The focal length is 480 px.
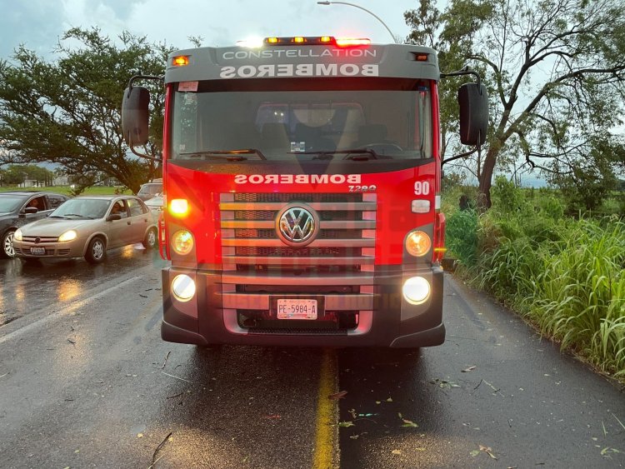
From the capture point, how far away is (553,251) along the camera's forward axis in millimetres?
7105

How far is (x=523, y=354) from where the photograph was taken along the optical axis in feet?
15.8

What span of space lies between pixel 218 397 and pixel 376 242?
1.74 meters

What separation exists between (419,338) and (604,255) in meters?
3.05

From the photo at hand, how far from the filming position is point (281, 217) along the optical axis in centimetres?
369

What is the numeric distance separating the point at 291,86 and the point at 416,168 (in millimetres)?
1226

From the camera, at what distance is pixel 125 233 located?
11133 mm

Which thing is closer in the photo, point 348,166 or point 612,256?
point 348,166

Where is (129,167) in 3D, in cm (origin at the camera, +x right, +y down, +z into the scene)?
(-1199, -442, 3159)

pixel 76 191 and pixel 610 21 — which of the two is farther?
pixel 76 191

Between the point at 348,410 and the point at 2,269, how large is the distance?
887 cm

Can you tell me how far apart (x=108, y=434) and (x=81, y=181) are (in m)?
32.0

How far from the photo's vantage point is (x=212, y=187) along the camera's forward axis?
3.75 m

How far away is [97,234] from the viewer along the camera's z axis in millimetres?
10156

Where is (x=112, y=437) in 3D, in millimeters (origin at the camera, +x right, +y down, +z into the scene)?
(-1331, 1350, 3201)

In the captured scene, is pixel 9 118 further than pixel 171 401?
Yes

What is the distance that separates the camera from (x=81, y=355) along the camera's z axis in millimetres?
4746

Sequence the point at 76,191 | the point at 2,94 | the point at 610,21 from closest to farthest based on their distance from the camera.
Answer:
1. the point at 610,21
2. the point at 2,94
3. the point at 76,191

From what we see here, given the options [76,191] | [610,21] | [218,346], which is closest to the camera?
[218,346]

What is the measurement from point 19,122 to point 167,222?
92.7ft

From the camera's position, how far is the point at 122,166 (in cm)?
3139

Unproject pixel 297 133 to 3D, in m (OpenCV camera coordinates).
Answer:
(-0.12, -0.83, 3.96)

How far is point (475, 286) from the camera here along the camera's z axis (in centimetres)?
791
